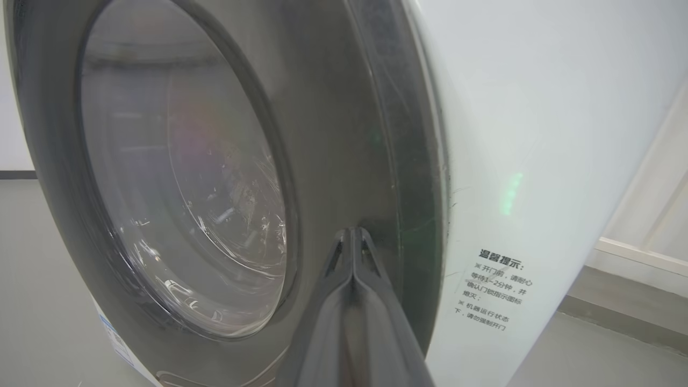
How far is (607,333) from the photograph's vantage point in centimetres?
69.3

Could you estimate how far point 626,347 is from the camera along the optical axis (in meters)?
0.652

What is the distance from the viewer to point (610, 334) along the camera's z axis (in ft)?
2.265

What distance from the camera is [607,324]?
0.716 meters

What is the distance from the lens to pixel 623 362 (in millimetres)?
616

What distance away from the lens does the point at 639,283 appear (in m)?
0.769
